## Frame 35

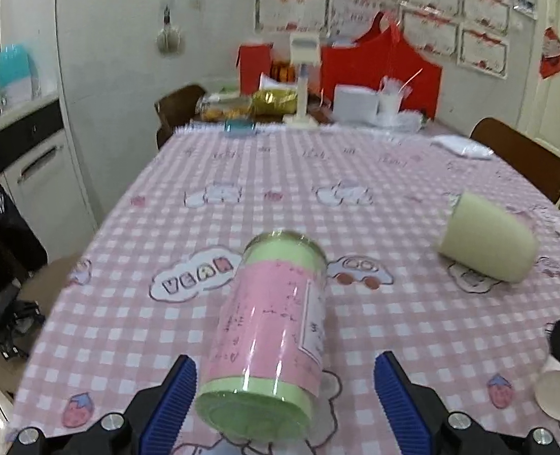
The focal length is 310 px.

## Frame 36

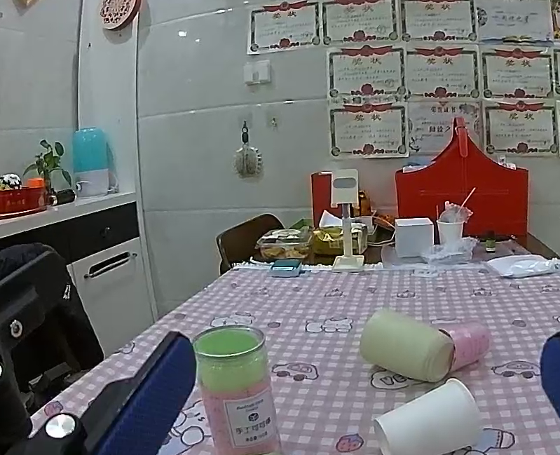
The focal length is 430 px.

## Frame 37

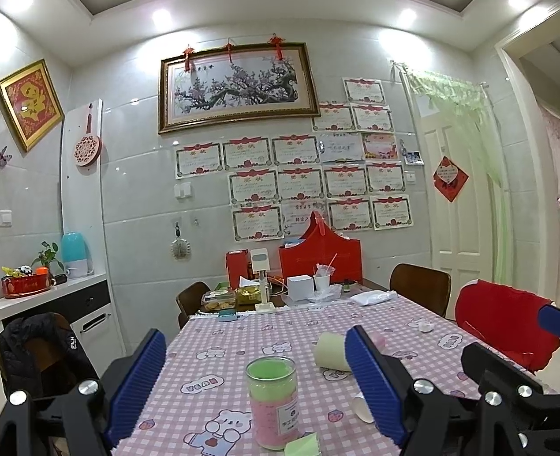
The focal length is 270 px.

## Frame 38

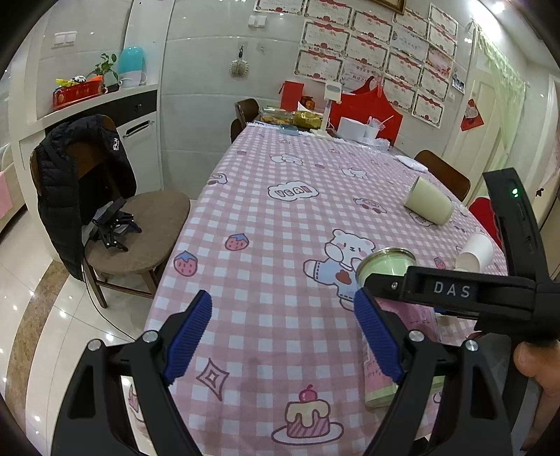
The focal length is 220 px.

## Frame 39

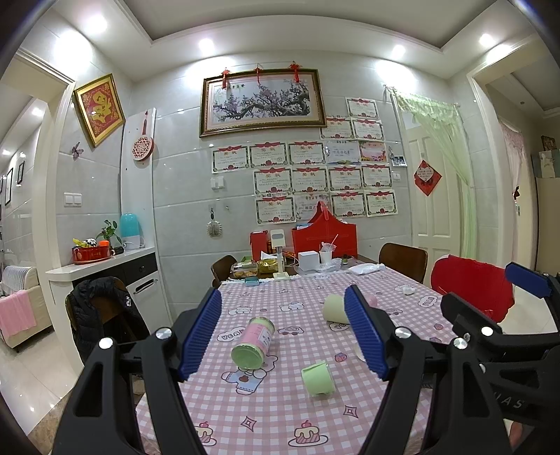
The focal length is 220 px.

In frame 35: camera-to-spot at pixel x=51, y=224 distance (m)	1.03
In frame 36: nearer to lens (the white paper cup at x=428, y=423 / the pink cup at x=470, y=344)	white paper cup
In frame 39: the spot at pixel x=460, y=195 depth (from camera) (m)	1.71
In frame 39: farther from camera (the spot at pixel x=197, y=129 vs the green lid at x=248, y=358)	spot at pixel x=197, y=129
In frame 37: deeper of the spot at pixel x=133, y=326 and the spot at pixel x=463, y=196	spot at pixel x=463, y=196
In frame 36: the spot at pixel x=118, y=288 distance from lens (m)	1.64
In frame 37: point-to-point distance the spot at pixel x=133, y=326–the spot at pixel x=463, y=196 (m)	2.82
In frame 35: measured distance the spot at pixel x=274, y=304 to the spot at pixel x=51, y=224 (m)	1.27
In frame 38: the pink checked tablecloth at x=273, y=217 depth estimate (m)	0.30
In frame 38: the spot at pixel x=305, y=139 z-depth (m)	0.69
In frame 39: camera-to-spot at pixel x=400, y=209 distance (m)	1.56
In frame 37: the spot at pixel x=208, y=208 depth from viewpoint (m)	1.50
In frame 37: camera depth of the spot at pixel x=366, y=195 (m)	1.57
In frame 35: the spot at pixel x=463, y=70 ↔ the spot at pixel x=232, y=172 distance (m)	1.19
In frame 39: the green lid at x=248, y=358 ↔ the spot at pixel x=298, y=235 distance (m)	1.01
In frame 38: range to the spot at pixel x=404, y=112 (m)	1.10
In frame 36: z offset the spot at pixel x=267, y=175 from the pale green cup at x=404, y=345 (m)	1.11
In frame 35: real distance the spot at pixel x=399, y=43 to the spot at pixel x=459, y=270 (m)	0.87
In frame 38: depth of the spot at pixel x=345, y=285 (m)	0.23
